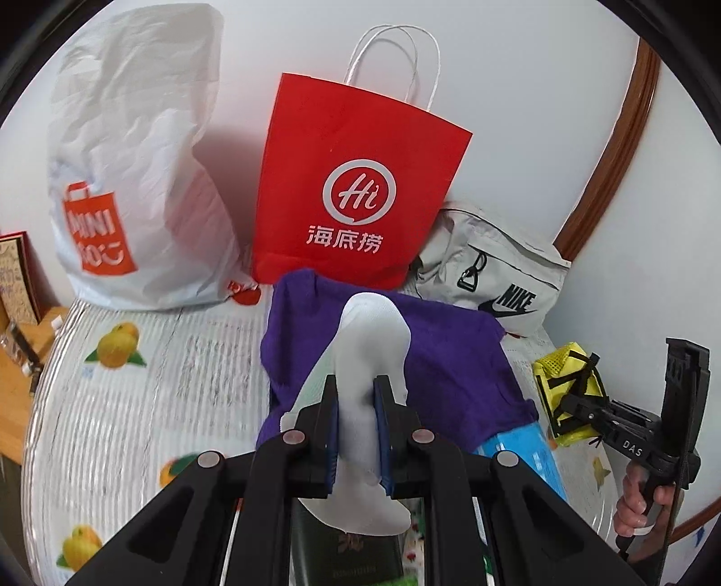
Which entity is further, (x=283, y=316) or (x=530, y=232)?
(x=530, y=232)

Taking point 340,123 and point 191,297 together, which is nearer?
point 340,123

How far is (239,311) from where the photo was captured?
1.072 feet

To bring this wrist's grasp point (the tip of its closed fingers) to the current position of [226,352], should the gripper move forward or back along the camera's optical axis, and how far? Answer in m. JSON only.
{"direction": "forward", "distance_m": 0.153}

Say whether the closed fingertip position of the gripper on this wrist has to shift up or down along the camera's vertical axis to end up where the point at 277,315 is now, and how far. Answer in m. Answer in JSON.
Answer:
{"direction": "up", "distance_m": 0.032}

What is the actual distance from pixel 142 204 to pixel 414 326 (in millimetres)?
366

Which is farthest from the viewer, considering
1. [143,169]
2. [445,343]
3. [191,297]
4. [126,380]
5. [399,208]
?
[445,343]

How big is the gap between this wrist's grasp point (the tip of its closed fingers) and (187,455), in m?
0.191

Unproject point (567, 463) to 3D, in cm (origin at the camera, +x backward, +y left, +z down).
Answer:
(-30.3, -34.6, 24.6)

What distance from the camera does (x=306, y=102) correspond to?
209mm

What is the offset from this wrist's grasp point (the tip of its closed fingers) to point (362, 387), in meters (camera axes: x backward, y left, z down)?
(0.016, -0.003, -0.003)

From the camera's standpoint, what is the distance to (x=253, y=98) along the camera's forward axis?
0.880 feet

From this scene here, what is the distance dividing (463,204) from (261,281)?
12.36 inches

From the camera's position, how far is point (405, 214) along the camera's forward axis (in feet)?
1.081

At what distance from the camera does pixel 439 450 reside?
70mm

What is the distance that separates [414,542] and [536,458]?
0.162 meters

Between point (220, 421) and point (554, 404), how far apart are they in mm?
337

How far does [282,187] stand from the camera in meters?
0.275

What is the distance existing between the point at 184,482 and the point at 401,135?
32.3 cm

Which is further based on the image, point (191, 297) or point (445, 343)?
point (445, 343)

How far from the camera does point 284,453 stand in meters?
0.069

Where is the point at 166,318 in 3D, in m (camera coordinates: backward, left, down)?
(-0.279, 0.231, 0.007)

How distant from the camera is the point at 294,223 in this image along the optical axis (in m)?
0.313

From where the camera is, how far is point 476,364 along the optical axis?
1.271ft

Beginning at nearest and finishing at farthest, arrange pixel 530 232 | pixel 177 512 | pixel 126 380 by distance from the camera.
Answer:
pixel 177 512
pixel 126 380
pixel 530 232

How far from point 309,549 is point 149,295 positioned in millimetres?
281

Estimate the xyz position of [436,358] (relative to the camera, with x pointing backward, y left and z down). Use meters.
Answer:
(-0.369, -0.112, 0.062)
